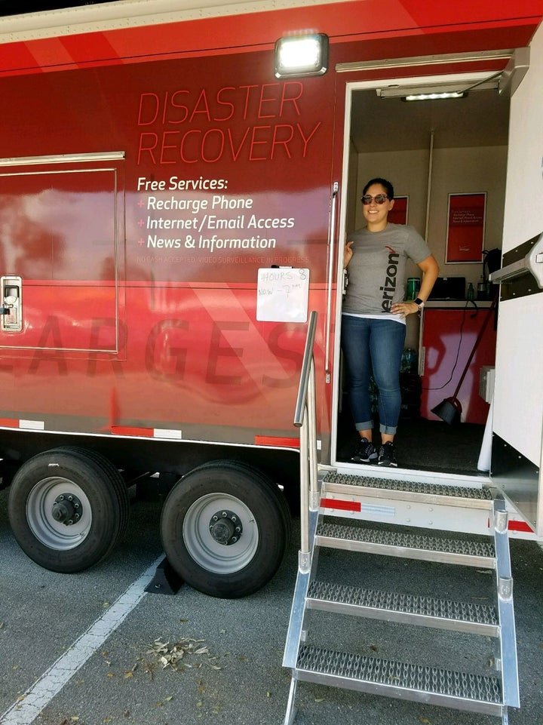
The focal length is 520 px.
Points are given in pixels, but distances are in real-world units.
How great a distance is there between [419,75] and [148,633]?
9.87ft

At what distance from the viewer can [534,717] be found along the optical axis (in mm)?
2121

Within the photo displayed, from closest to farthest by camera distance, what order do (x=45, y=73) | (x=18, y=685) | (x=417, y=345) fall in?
(x=18, y=685) < (x=45, y=73) < (x=417, y=345)

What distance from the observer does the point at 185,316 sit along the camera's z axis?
2.79 m

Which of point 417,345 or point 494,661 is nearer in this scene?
point 494,661

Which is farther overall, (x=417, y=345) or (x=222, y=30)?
(x=417, y=345)

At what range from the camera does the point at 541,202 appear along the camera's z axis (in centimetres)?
209

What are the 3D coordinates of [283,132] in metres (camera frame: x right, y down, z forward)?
(0.06, -1.15, 2.62)

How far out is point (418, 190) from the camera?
546 cm

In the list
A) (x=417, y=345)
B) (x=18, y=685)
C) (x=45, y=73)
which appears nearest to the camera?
(x=18, y=685)

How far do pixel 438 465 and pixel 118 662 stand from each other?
196cm

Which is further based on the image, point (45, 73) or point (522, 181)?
point (45, 73)

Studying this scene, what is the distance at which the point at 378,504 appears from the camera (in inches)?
101

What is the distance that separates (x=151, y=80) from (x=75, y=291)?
3.93 feet

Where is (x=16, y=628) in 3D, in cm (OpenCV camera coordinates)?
(-130, 136, 268)

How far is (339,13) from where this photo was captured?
8.17ft

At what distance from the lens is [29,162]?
297cm

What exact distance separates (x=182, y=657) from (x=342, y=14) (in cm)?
312

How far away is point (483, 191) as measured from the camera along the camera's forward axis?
209 inches

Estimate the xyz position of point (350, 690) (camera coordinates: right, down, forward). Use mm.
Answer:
(341, 1419, 2270)

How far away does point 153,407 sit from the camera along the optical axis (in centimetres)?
287

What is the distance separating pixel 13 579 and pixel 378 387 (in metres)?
2.48

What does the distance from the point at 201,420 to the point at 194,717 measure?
132 centimetres
